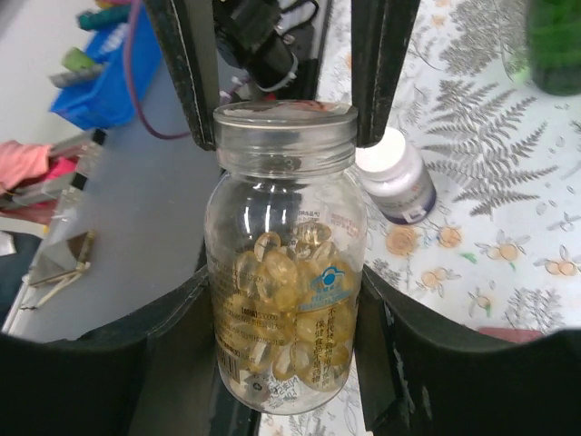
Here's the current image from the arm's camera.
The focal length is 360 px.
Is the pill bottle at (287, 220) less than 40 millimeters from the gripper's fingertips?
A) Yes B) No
B
